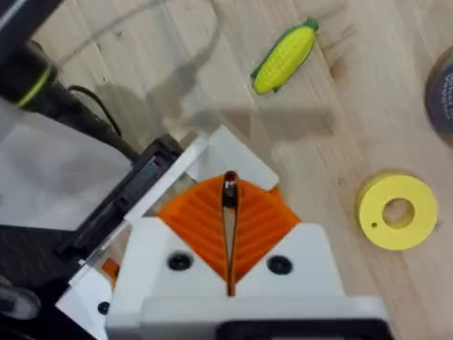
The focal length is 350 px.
Operator: What's the minimum gripper opening that fits around the vegetable?
Robot: 0.035 metres.
Operator: Longest visible extent of the vegetable?
Robot: 0.095 metres.
Operator: Guess how far the vegetable is from the lens.
Robot: 0.360 metres.
